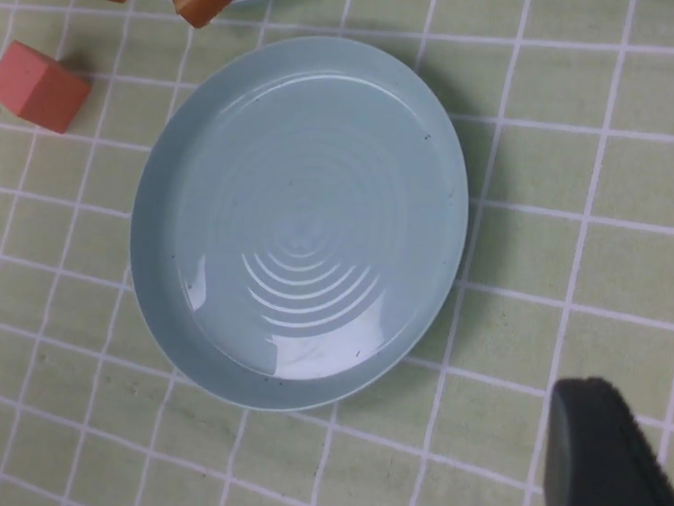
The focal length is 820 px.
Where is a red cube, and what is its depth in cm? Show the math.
Pixel: (33, 86)
Edge pixels: (20, 116), (54, 60)
Size in pixels = √((54 - 20)² + (116 - 60)²) = 66 px
Actual size ≈ 3.7 cm
Distance = focal length · actual size / size in pixels = 820 · 3.7 / 66 = 46.0 cm
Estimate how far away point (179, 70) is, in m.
0.473
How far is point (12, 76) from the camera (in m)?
0.478
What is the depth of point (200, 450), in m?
0.418
